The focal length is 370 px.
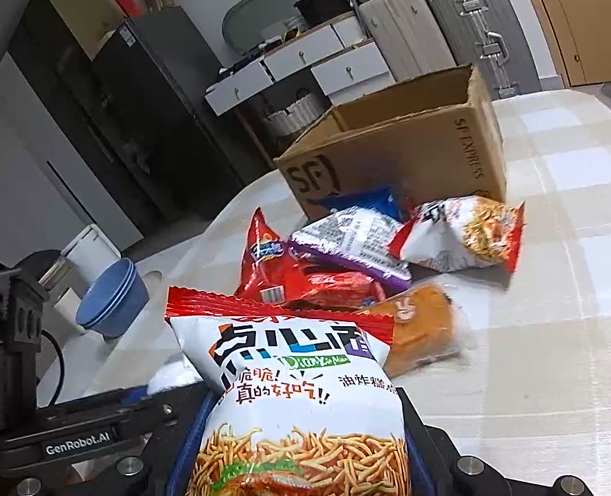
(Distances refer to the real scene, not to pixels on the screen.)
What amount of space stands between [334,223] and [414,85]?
0.26 m

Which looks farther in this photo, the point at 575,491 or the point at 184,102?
the point at 184,102

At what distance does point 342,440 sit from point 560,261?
24.7cm

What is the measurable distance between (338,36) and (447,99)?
158.0cm

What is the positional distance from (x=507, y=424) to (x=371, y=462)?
139mm

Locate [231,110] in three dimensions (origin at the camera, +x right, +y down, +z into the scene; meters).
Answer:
(-0.476, -0.922, 2.254)

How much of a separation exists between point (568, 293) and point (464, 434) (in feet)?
0.41

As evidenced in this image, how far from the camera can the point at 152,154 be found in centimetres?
259.7

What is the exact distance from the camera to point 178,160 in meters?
2.54

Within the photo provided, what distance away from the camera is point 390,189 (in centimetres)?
34.7

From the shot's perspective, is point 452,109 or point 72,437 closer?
point 72,437

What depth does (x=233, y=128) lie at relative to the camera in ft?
7.89

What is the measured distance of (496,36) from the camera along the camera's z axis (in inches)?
53.12

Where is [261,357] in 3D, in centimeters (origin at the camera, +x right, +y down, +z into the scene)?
(-1.2, 3.0, 9.8)

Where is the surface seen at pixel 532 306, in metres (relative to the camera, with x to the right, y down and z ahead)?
(0.158, 0.035, 0.215)

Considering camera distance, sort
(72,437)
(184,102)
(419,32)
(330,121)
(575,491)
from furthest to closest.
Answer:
1. (184,102)
2. (419,32)
3. (330,121)
4. (72,437)
5. (575,491)

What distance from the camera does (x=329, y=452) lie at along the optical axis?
0.235 feet

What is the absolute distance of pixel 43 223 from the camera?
3.09 metres

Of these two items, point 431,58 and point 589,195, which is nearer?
point 589,195

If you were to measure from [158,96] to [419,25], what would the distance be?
1675mm

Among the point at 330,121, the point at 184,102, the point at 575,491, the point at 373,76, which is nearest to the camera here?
the point at 575,491

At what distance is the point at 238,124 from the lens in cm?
234.4

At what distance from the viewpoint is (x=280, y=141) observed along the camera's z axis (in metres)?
2.24
